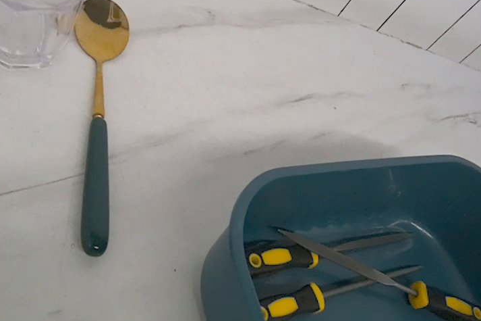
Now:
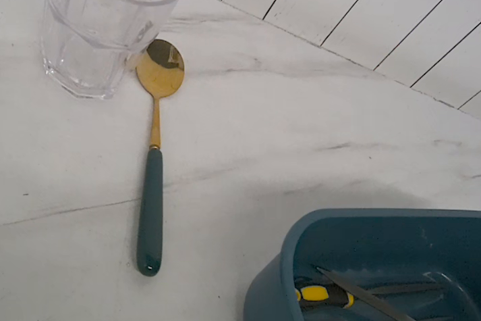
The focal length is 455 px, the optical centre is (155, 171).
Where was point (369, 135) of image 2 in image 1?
[333, 84]
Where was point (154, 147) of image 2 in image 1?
[97, 116]
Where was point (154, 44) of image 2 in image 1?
[91, 2]
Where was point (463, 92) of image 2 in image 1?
[430, 32]
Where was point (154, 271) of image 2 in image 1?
[101, 250]
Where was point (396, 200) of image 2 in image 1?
[362, 150]
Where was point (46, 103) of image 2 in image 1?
out of view
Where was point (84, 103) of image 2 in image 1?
[18, 73]
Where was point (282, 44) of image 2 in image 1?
out of view
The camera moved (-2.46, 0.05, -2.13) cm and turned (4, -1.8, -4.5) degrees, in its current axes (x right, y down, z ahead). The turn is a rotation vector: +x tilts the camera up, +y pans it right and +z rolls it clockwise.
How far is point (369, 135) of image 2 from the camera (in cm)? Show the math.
In image 1: (333, 84)
Lens distortion: small, but non-square pixels can throw off triangulation
Estimated depth ≈ 44.0 cm
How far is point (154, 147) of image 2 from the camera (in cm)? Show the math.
In image 1: (97, 116)
Lens distortion: small
Without the rotation = (97, 116) rotated by (-4, 1.8, 4.5) degrees = (115, 144)
Shift in x = 115 - 154 = -39 px
Pixels from centre = 115 - 155 = -40 px
Depth = (focal length · move right - pixels from centre · move ahead) / shift = (455 · (-2.46) - (-40) · (-2.13)) / (-39) = (-1119.3 - 85.2) / (-39) = -1204.5 / (-39) = 30.9 cm
